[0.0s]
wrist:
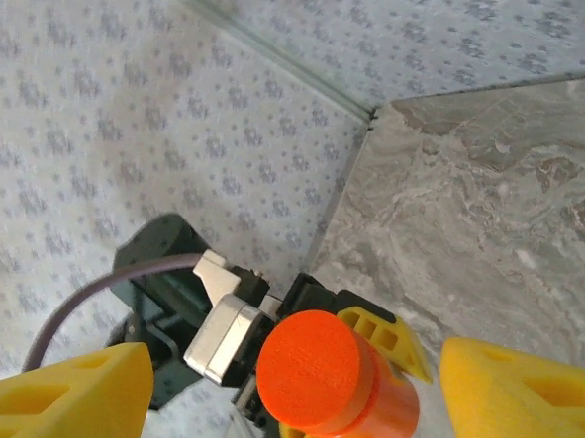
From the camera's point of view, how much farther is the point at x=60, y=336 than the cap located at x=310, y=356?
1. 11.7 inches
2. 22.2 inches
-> 2
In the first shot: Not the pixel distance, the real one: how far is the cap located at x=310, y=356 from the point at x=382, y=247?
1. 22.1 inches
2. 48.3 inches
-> 1
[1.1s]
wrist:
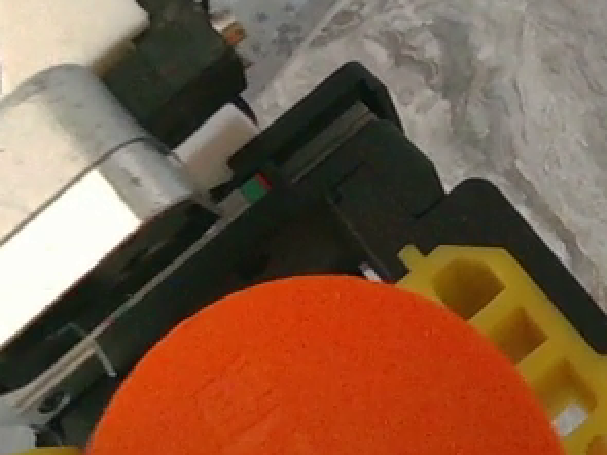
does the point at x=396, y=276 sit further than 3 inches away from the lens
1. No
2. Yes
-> 2
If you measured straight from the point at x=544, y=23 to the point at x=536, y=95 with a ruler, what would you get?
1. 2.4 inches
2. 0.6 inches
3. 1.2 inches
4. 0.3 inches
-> 1
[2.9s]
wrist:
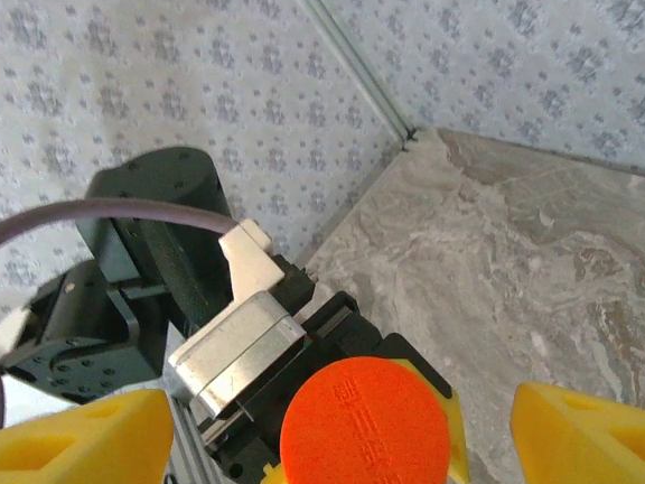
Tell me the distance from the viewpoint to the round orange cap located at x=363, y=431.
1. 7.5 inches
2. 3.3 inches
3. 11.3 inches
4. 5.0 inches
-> 4
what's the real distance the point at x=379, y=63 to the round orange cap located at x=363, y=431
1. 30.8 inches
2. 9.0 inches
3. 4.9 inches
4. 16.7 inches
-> 1
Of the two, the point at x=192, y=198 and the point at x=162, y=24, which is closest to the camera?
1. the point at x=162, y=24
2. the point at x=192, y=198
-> 2
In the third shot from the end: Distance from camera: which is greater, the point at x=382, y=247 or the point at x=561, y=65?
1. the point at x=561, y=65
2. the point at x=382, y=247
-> 2
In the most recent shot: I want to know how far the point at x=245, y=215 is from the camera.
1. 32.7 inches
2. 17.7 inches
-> 1
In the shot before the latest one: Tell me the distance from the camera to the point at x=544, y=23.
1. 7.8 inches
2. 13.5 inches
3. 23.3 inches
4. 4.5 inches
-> 3
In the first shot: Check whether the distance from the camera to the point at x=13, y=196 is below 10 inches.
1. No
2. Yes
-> 1
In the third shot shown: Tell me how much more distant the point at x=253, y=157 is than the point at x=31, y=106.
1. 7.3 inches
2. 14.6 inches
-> 1
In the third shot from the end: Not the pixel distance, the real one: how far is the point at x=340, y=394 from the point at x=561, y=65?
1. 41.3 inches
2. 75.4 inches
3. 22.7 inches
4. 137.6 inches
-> 3
